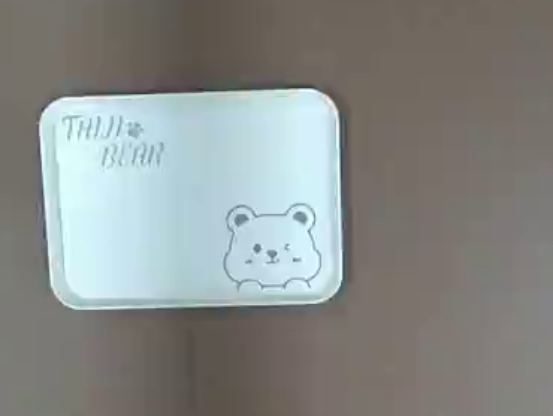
Can you measure the point at column 326, row 364 to the tray at column 192, row 198 (m)? Tell me briefly. -> My estimate is 0.23 m.
Can you measure the point at column 66, row 147 to the point at column 35, row 159 (m)? Tell me briefly. -> My estimate is 0.04 m.
Can you measure the point at column 45, row 8 to the point at column 390, row 341 (m)? Tell me briefly. -> My estimate is 0.50 m.
